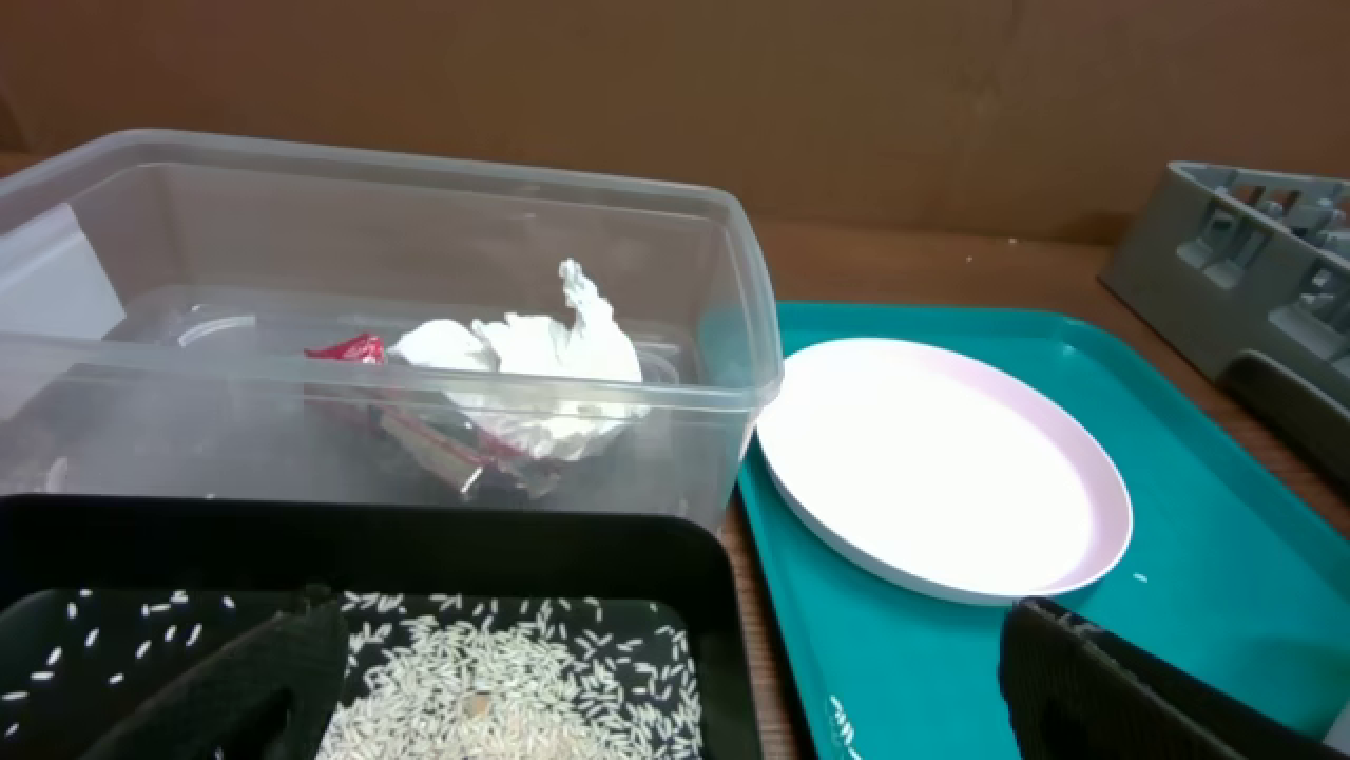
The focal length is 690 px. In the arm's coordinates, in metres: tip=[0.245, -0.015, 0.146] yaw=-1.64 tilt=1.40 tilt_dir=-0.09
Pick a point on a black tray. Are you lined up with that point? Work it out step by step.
Black tray: pixel (123, 547)
Going straight down, the gripper lands: below the image
Offset right in the image ≈ -0.182 m
Offset up in the image ≈ 0.103 m
Image right, in the arm's axes = (cos(yaw), sin(yaw)) = (cos(-1.64), sin(-1.64)) = (-0.069, -0.998)
Image up, in the arm's axes = (-sin(yaw), cos(yaw)) = (0.998, -0.069)
Move = offset right · image right + offset up · image up = -0.182 · (-0.069, -0.998) + 0.103 · (0.998, -0.069) = (0.115, 0.175) m
Goal = tip + move = (0.245, -0.015) + (0.115, 0.175) = (0.360, 0.160) m
Length of the move = √(0.115² + 0.175²) = 0.209 m
Lined up (within 0.02 m)? 0.209 ≥ 0.02, so no
